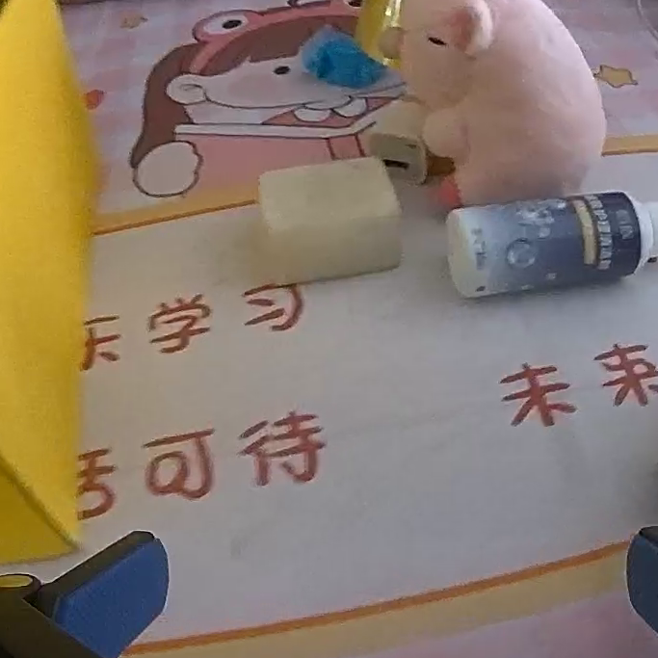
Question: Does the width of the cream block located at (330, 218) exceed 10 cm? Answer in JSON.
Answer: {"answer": false}

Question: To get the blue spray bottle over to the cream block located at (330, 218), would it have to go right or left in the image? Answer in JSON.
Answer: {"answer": "left"}

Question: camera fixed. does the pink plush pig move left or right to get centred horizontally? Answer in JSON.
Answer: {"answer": "left"}

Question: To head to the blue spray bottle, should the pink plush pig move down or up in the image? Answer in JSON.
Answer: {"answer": "down"}

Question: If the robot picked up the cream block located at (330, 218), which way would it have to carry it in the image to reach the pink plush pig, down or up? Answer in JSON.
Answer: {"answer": "up"}

